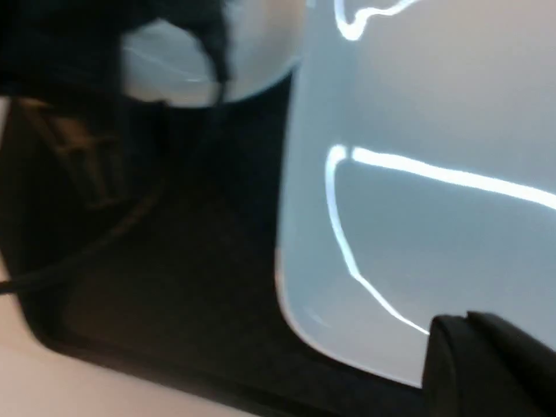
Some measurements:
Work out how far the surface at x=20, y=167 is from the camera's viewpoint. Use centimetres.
I'd say 32.3 cm.

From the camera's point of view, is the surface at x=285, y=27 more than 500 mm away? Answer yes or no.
No.

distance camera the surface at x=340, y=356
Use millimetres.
Its depth is about 283 mm.

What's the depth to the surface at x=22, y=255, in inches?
Approximately 12.6 in.

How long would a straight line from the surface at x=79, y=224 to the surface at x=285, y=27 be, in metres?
Looks like 0.168 m.

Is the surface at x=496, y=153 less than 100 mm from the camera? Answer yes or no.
No.

